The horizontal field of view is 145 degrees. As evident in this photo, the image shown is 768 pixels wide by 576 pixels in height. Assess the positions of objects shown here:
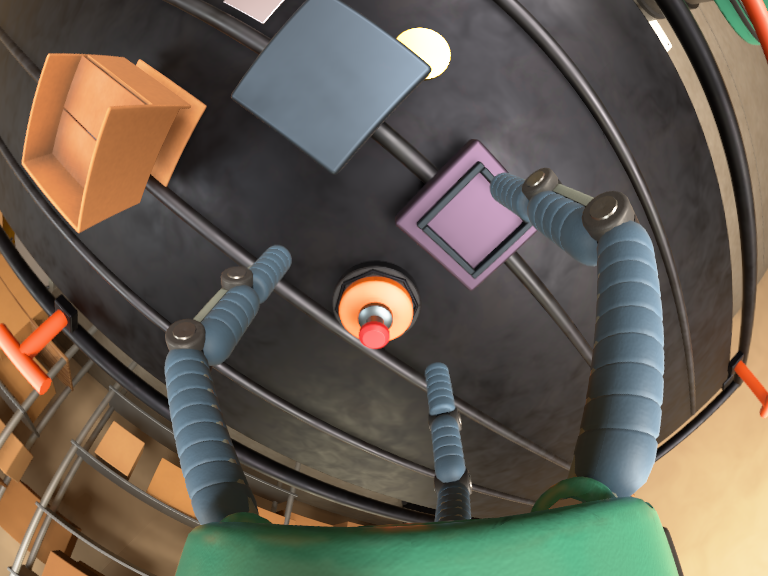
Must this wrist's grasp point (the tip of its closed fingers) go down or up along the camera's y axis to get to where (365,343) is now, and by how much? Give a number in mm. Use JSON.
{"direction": "down", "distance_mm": 68}

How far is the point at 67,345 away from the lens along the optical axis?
1.75 m

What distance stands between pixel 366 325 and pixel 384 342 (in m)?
0.03

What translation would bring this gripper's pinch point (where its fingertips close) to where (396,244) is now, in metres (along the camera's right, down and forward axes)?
(0.003, -0.050, 0.210)

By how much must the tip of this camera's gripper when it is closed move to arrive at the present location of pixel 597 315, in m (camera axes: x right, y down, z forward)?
(0.033, 0.010, -0.114)

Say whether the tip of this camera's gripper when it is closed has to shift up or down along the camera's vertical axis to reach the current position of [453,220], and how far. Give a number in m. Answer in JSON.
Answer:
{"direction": "up", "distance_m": 0.069}

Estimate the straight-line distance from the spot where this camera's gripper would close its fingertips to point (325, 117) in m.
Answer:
0.20

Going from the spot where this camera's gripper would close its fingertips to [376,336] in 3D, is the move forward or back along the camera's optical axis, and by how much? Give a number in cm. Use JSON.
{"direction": "forward", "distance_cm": 17.3}

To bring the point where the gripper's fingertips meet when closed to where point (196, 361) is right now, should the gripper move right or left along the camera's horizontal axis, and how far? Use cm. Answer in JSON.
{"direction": "left", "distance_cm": 7.0}

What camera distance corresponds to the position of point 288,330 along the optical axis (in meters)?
0.45

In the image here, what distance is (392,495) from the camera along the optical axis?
751mm

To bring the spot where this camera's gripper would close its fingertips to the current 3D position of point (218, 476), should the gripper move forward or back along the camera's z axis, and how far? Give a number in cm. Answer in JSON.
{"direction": "back", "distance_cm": 11.5}

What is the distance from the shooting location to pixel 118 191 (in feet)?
0.75

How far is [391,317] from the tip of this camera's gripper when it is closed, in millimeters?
210

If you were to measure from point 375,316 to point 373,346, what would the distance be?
0.04 m

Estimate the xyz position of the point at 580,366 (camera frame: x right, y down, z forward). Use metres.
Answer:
(0.378, 0.151, 0.484)

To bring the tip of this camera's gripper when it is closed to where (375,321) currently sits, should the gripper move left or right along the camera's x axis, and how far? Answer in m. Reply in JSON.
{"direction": "left", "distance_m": 0.022}

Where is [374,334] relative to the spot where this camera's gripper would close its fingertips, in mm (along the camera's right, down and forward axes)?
(-23, 57, 172)

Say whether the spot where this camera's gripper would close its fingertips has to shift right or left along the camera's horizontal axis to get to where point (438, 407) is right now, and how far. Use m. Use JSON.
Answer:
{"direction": "right", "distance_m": 0.019}

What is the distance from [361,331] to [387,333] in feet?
0.10
